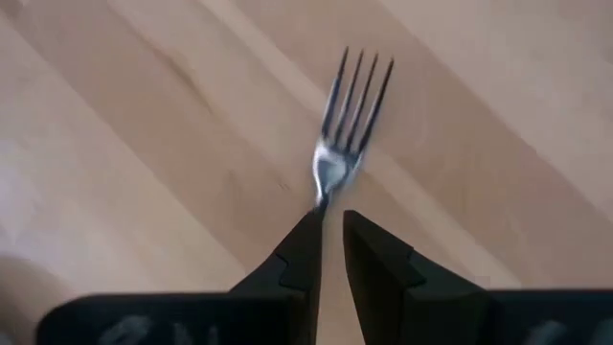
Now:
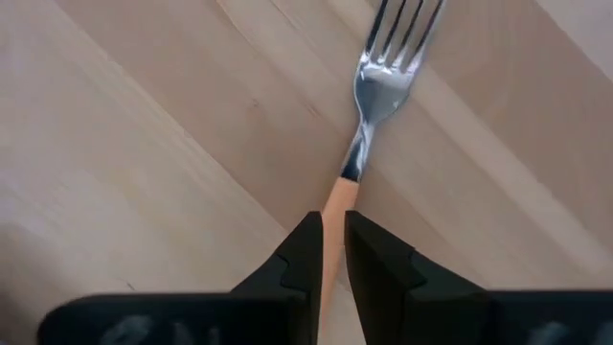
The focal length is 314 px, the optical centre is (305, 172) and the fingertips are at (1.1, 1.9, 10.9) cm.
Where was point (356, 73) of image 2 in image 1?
[315, 150]
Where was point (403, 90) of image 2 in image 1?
[354, 162]
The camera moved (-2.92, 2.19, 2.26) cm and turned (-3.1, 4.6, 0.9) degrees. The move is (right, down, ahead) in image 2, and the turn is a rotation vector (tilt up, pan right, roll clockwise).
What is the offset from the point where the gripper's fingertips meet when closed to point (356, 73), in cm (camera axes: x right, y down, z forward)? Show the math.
Match in image 1: (315, 150)
Lens distortion: small
Corrected for the turn = (315, 150) rotated by (3.1, -4.6, -0.9) degrees = (289, 133)
Parallax in x = 289 - 356 = -67 px
Pixels from centre = 289 - 305 = -16 px
Depth = (focal length * move right - pixels from centre * move ahead) / parallax = (314 * (-2.92) - (-16) * 2.26) / (-67) = (-916.88 - (-36.16)) / (-67) = -880.72 / (-67) = 13.1 cm
Right of the camera = (x - centre x) * depth / focal length = (356 - 305) * 13.1 / 314 = 2.1 cm
Down from the camera = (y - centre y) * depth / focal length = (73 - 172) * 13.1 / 314 = -4.1 cm
Offset = (right, down, depth) - fingertips = (2.1, -4.1, 13.1) - (1.1, 1.9, 10.9) = (1.0, -6.0, 2.2) cm
Would closing now pinch that exact spot? no
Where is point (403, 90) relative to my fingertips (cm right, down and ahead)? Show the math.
Match in image 1: (354, 162)
Lens distortion: small
Corrected for the turn = (354, 162) rotated by (3.1, -4.6, -0.9) degrees = (328, 145)
Parallax in x = 328 - 403 = -75 px
Pixels from centre = 328 - 305 = 23 px
Depth = (focal length * move right - pixels from centre * move ahead) / parallax = (314 * (-2.92) - 23 * 2.26) / (-75) = (-916.88 - 51.98) / (-75) = -968.86 / (-75) = 12.9 cm
Right of the camera = (x - centre x) * depth / focal length = (403 - 305) * 12.9 / 314 = 4.0 cm
Down from the camera = (y - centre y) * depth / focal length = (90 - 172) * 12.9 / 314 = -3.4 cm
Offset = (right, down, depth) - fingertips = (4.0, -3.4, 12.9) - (1.1, 1.9, 10.9) = (2.9, -5.3, 2.0) cm
Would closing now pinch that exact spot? no
